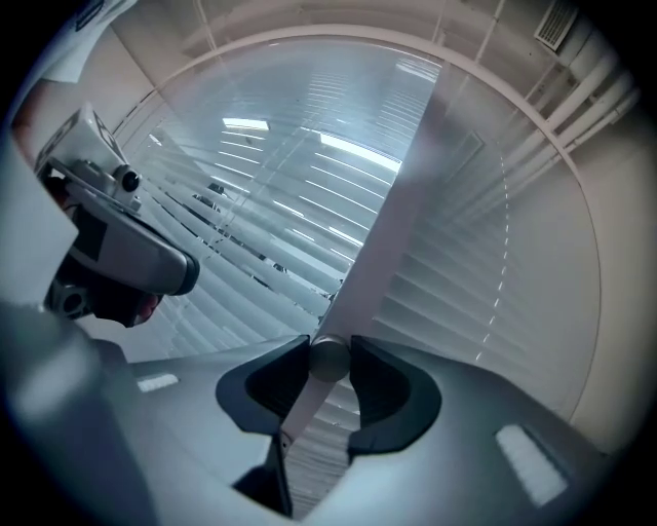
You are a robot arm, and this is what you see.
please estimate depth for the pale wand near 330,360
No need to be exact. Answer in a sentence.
The image puts the pale wand near 330,360 at a depth of 98mm.
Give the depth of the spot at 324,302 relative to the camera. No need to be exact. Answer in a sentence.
The spot at 324,302 has a depth from the camera of 145mm.
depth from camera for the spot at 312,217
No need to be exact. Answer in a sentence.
The distance from the camera to the spot at 312,217 comes out to 166mm.
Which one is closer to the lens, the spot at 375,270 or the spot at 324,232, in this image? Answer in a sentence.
From the camera's viewpoint, the closer of the spot at 375,270 and the spot at 324,232 is the spot at 375,270.
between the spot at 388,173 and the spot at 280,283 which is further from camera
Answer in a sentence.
Between the spot at 280,283 and the spot at 388,173, the one that lies farther from the camera is the spot at 388,173.
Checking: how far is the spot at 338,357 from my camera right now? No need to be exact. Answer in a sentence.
From the look of it, the spot at 338,357 is 98mm from the camera.
